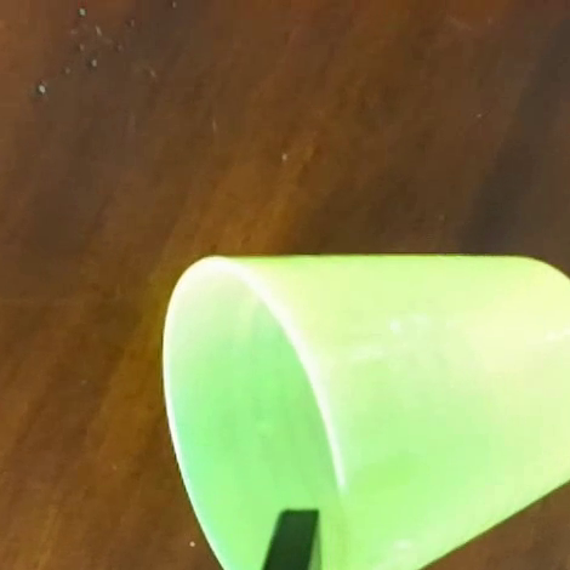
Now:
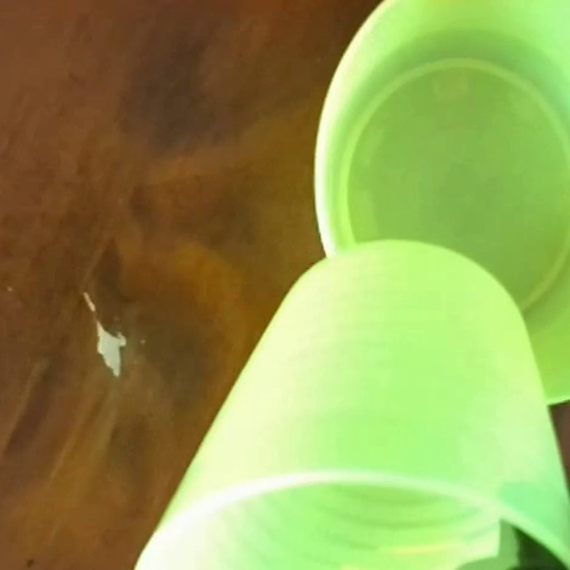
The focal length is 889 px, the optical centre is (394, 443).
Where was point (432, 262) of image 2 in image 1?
out of view
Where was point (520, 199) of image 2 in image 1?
out of view
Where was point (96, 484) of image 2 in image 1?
out of view
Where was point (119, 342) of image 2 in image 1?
out of view
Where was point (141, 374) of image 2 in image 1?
out of view
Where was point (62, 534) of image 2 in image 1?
out of view
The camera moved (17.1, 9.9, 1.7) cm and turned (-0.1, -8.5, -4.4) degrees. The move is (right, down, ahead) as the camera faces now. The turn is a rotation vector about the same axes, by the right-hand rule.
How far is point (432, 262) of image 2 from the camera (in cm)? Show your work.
Match in image 1: out of view, so can't triangulate
Estimated depth ≈ 19.8 cm
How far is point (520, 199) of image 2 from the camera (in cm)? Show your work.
Match in image 1: out of view, so can't triangulate
Estimated depth ≈ 29.0 cm
